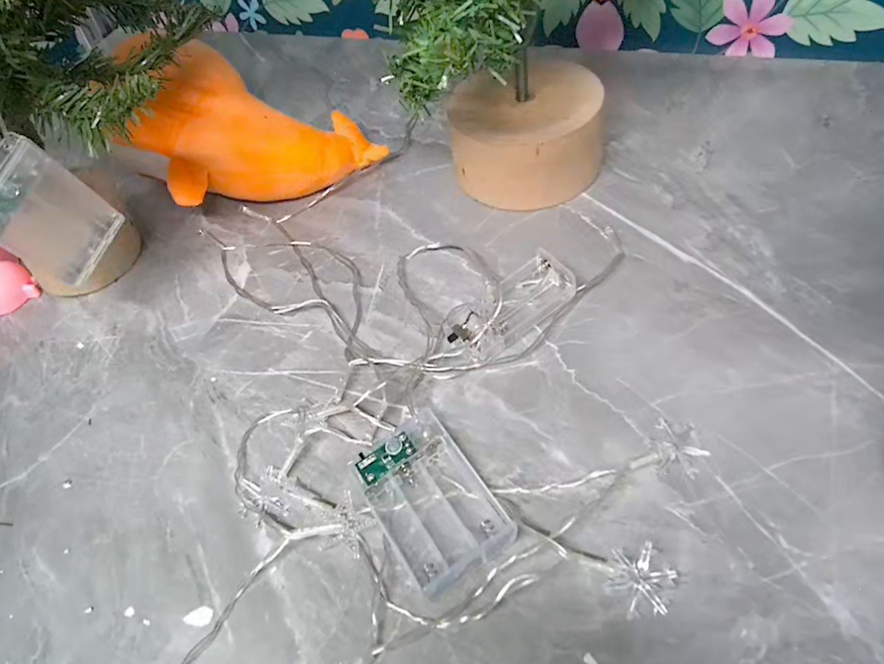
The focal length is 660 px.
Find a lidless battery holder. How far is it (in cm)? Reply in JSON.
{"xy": [448, 527], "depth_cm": 32.0}
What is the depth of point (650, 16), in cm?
57.2
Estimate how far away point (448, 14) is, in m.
0.335
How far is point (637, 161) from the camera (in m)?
0.476
